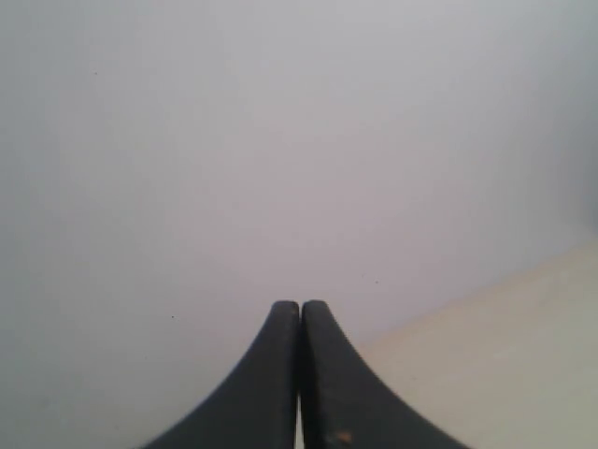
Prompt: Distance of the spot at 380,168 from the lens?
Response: 70.6 centimetres

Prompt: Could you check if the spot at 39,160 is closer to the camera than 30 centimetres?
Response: Nope

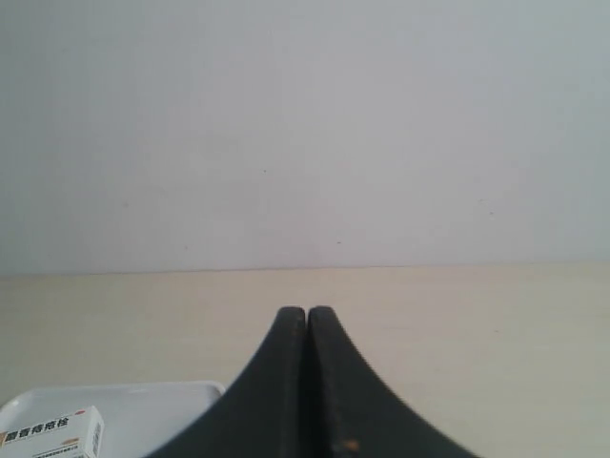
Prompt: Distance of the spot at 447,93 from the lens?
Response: 62.3 centimetres

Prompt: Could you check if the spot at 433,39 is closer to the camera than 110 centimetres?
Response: Yep

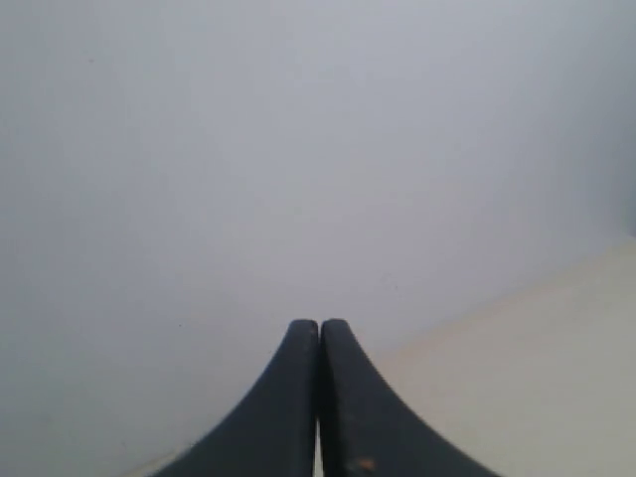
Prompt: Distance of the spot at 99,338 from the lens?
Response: 75.0 centimetres

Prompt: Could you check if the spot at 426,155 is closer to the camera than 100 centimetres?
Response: Yep

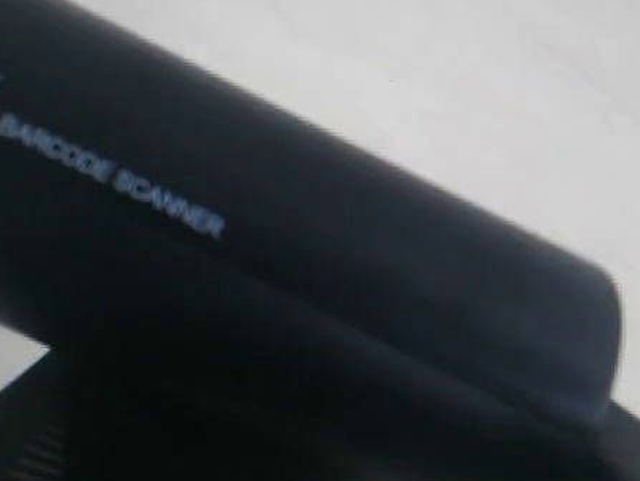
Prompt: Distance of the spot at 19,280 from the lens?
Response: 8.2 centimetres

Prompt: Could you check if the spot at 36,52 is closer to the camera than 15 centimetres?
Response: Yep

